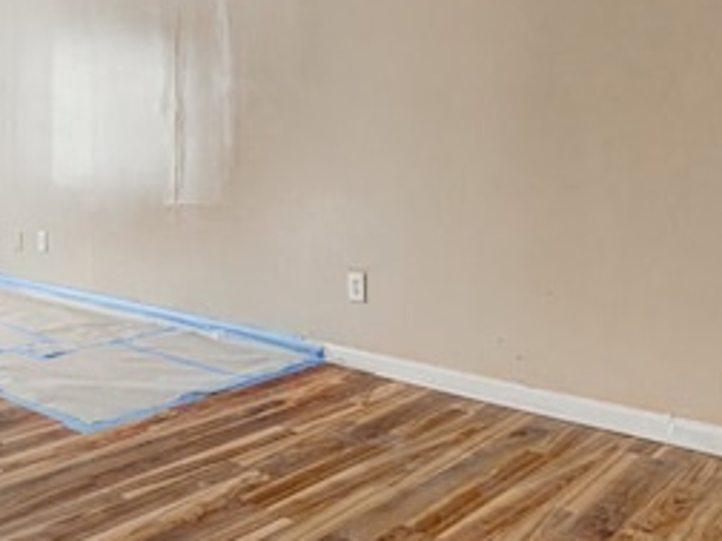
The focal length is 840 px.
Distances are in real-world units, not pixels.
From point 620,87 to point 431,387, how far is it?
1.43 m

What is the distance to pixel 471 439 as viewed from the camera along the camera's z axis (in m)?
3.15

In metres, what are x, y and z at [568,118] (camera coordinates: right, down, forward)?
(0.75, -0.58, 3.30)

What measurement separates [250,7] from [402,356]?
185 cm

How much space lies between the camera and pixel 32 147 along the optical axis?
5283 mm

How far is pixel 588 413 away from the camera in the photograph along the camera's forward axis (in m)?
3.40

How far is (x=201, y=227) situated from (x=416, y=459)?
2026mm

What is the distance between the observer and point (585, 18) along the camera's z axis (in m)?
3.21

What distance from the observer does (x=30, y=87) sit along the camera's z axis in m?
5.24

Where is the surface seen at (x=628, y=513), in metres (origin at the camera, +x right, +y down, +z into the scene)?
(0.71, 0.65, 2.65)

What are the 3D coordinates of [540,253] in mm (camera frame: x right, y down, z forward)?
(652, -86, 3433)

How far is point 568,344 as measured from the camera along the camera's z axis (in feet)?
11.2

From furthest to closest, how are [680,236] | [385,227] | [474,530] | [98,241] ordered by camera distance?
[98,241], [385,227], [680,236], [474,530]

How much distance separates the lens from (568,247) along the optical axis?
337 cm

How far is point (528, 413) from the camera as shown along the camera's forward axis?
3.49 meters

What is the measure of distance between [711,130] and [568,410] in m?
1.13

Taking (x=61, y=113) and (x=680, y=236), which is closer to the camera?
(x=680, y=236)

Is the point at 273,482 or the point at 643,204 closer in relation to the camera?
the point at 273,482

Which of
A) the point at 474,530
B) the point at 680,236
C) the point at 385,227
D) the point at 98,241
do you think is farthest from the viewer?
the point at 98,241

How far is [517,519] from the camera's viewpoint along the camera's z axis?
255 centimetres

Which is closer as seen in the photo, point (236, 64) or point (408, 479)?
point (408, 479)

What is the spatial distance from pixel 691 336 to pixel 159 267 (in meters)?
2.70

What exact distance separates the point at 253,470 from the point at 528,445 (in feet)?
3.21
